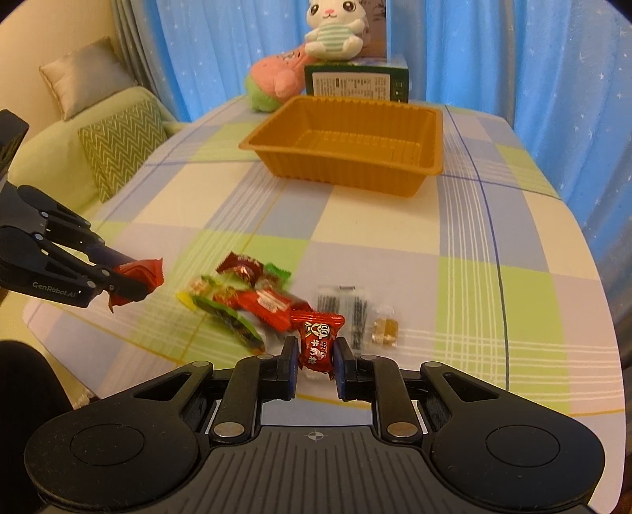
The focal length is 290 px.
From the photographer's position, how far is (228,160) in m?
0.48

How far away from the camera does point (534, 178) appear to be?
1.296ft

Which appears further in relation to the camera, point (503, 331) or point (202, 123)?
point (202, 123)

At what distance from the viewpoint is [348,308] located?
24.8 centimetres

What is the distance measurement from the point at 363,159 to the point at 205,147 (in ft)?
1.22

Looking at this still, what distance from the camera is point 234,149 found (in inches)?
20.14

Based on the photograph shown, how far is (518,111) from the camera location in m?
0.59

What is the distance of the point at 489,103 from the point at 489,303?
698 millimetres

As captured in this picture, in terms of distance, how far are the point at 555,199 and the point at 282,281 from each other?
1.489 ft

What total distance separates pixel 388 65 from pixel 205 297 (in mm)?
526

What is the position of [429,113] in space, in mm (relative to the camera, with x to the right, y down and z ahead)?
(189, -264, 413)

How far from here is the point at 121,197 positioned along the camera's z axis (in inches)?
18.04

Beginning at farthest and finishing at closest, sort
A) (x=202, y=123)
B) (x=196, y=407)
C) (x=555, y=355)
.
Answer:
(x=202, y=123) > (x=555, y=355) > (x=196, y=407)

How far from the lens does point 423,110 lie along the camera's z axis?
1.365 ft

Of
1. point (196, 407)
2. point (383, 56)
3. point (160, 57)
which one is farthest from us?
point (160, 57)

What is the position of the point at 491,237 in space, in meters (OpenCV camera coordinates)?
(0.216, -0.044, 0.316)

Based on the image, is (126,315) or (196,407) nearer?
(196,407)

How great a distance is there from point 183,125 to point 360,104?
1.09 meters

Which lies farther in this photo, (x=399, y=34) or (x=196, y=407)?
(x=399, y=34)

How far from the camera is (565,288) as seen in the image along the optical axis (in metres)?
0.25

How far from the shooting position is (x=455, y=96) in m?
0.69

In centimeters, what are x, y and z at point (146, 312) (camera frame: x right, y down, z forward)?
(-18.5, 4.3, 28.6)

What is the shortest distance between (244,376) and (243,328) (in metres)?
0.16
